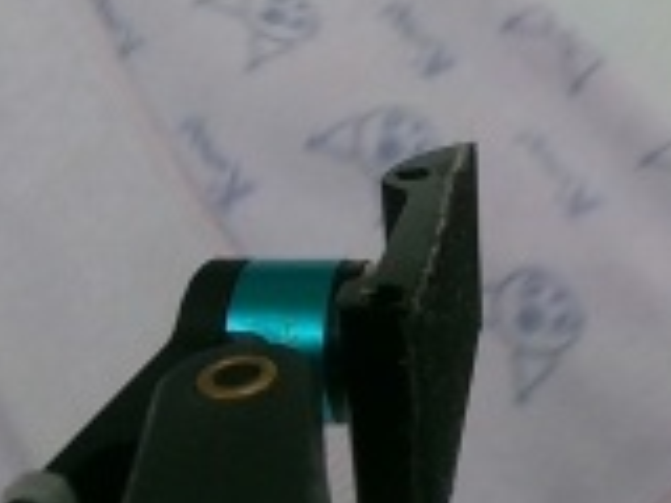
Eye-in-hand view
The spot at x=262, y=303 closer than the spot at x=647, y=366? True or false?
True
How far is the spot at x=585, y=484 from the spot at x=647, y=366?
Somewhere around 1.1 in.
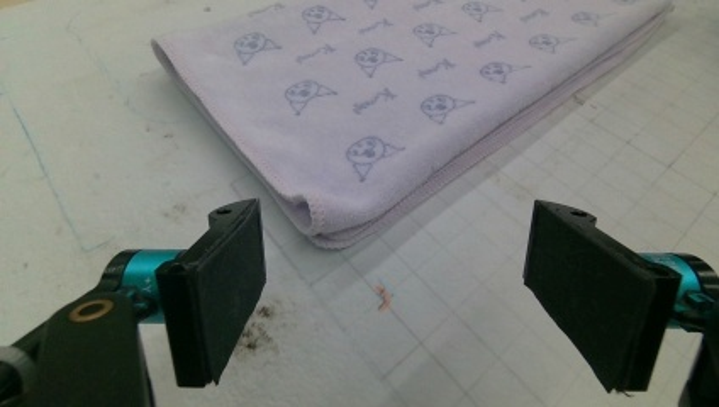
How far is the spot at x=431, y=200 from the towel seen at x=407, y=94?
Somewhere around 2.7 in.
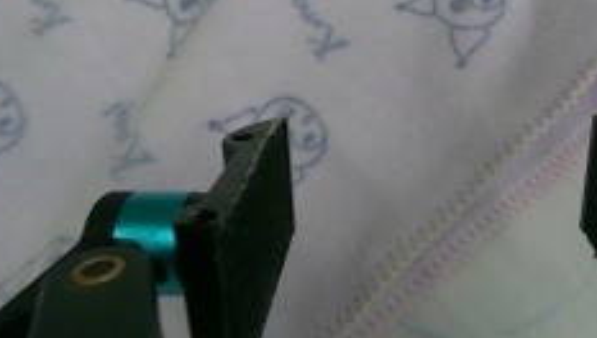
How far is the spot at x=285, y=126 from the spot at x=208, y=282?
Somewhere around 1.8 in.
